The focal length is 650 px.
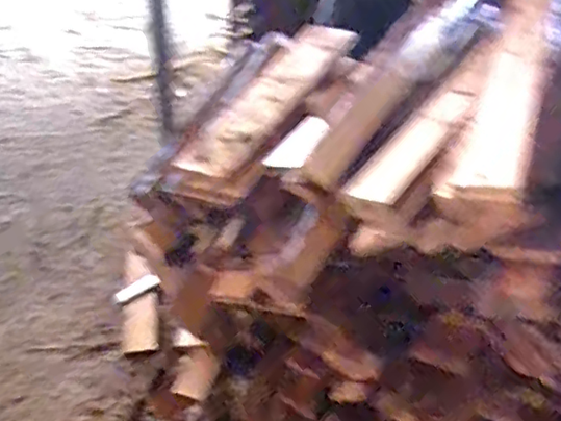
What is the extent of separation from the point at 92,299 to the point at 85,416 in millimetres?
378

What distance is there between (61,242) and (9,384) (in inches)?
21.12

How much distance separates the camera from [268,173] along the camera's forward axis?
0.897 metres

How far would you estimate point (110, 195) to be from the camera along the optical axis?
2172 mm

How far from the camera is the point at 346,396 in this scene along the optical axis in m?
1.060

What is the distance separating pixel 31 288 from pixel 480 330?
1404 mm

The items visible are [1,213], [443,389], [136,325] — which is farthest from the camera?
[1,213]

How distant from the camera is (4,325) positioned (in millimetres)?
1795

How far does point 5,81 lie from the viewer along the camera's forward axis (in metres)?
2.711

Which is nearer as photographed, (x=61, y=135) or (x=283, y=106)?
(x=283, y=106)

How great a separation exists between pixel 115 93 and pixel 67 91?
24.0 centimetres

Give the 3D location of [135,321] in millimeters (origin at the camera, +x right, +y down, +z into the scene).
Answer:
(-379, 290, 1689)

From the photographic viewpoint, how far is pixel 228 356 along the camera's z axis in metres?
1.133

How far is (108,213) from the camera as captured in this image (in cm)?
215.4

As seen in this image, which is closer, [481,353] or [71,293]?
[481,353]

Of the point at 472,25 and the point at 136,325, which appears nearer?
the point at 472,25

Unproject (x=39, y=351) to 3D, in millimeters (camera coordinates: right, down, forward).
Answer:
(-647, 378, 1723)

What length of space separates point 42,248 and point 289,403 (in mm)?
1221

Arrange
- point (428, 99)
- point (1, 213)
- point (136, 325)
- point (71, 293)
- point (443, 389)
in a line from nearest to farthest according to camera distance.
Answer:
point (428, 99), point (443, 389), point (136, 325), point (71, 293), point (1, 213)

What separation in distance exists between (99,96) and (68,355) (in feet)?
3.899

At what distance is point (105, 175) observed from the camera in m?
2.216

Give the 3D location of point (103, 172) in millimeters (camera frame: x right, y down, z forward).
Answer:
(-609, -131, 2217)

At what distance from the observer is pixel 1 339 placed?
175.7cm
